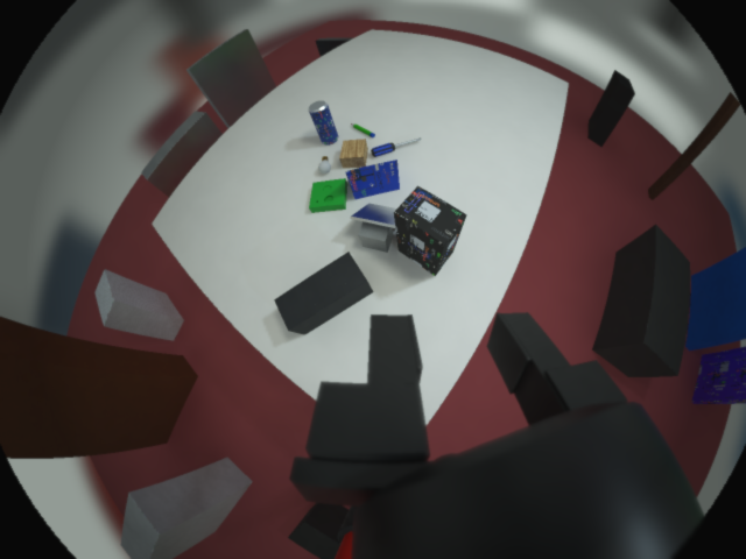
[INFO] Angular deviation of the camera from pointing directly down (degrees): 19
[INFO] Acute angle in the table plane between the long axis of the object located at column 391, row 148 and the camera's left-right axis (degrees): 19
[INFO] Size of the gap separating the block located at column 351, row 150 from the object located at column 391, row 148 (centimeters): 1.2
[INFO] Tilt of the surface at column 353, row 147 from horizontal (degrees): 0
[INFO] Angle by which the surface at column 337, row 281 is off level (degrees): 0
